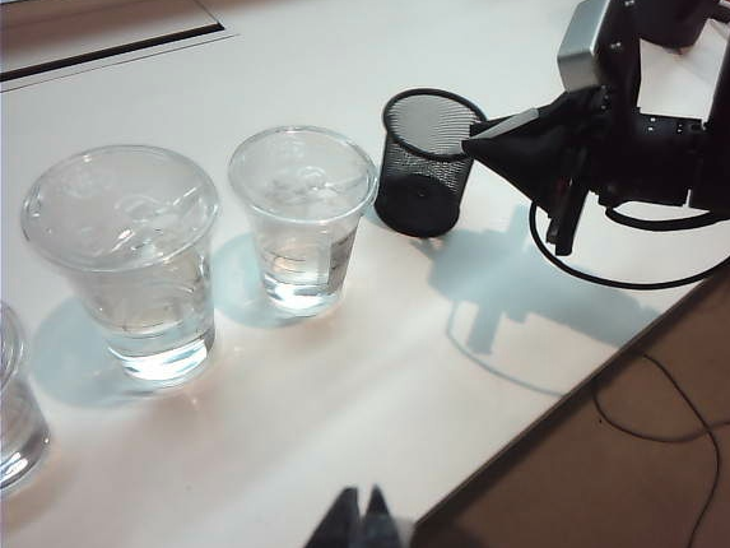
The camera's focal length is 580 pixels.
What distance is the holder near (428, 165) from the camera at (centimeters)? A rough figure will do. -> 47
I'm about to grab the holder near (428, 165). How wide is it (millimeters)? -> 74
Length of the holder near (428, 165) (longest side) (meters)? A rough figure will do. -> 0.13
